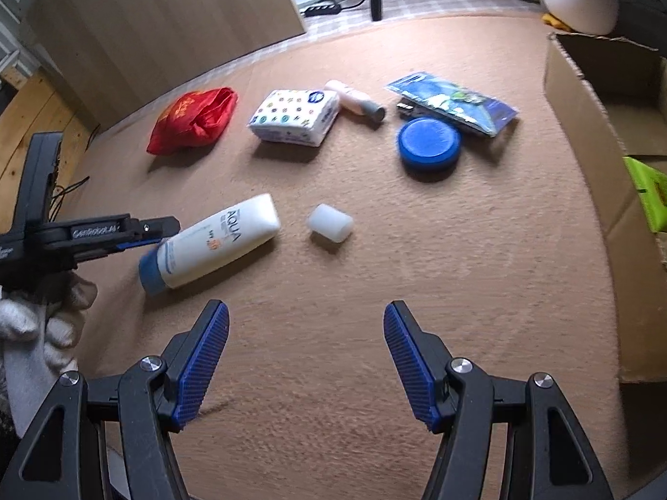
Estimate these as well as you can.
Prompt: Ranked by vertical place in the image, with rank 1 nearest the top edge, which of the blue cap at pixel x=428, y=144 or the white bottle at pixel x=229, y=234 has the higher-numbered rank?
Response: The white bottle.

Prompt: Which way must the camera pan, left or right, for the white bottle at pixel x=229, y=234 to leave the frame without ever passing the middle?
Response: Right.

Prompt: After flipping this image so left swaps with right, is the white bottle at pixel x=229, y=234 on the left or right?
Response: Right.

